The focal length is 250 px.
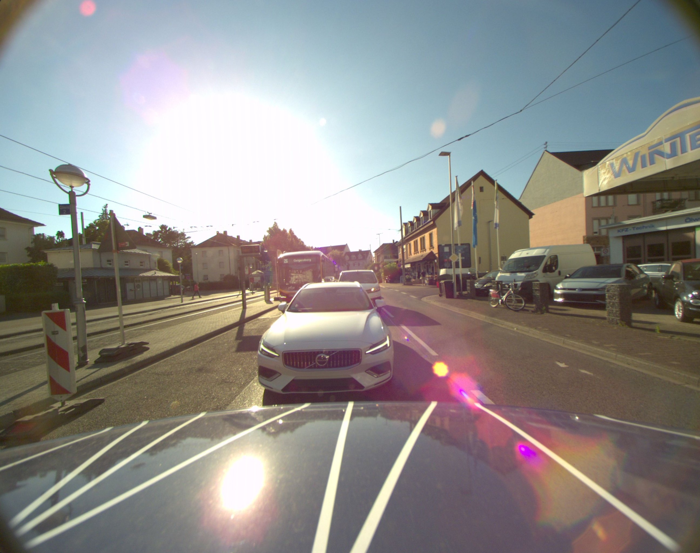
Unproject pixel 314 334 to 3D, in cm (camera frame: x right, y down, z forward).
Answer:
(-51, 76, 341)

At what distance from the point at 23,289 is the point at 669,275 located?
35963 mm

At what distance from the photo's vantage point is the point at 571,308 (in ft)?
30.1

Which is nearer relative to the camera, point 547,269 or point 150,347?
point 150,347

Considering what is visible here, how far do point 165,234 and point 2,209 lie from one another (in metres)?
52.4

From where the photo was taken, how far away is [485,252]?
28979 mm

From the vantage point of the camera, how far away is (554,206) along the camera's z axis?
33334 mm

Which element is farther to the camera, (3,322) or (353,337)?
(3,322)

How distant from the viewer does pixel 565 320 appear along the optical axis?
748 centimetres

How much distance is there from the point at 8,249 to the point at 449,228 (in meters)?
52.5

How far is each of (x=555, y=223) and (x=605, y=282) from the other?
106ft

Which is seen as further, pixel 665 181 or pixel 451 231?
pixel 451 231

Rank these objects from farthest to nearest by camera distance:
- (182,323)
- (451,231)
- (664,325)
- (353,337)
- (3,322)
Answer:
(451,231) → (3,322) → (182,323) → (664,325) → (353,337)

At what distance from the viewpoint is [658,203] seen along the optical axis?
96.1 feet

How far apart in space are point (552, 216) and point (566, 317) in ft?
114

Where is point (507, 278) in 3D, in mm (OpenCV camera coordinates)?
(7103, -16, 11207)

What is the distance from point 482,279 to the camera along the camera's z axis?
15031 mm

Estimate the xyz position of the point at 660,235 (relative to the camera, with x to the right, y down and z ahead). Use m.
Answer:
(18.09, -2.57, 14.40)

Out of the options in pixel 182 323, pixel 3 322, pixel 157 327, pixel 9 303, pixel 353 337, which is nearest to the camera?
pixel 353 337

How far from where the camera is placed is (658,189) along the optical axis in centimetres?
749

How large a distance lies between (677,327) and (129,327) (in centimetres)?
1720

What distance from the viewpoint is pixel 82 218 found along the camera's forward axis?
101ft

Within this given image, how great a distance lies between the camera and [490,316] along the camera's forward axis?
873 centimetres
